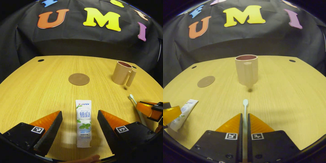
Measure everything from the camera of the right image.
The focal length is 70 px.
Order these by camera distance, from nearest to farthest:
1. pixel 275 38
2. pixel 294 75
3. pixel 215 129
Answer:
pixel 215 129
pixel 294 75
pixel 275 38

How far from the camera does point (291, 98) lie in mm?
188

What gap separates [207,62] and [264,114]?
654mm

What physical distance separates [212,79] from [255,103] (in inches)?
9.41

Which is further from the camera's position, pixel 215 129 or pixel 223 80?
pixel 223 80

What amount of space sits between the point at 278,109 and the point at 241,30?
2.157ft

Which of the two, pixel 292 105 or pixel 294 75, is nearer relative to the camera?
pixel 292 105

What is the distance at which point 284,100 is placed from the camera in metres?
0.186

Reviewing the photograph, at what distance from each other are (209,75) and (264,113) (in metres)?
0.339

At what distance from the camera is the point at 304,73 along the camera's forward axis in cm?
29.2

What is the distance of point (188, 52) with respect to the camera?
58.6 cm

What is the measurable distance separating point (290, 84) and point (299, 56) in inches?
21.46

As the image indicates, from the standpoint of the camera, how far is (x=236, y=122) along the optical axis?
106 mm

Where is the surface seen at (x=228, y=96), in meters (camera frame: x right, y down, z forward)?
(-0.051, 0.054, 0.228)

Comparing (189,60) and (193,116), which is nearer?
(193,116)

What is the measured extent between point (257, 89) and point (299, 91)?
160 millimetres

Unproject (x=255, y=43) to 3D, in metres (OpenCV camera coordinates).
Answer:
(0.088, -0.363, 0.524)

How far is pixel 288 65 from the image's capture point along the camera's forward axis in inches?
14.81

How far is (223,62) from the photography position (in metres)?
0.525

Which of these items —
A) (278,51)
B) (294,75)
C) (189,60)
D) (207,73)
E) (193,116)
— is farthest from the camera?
(189,60)

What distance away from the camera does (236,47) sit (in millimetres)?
566

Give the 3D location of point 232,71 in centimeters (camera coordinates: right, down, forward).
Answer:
(-6.2, -6.0, 37.2)

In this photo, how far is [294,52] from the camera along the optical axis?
50.8 cm
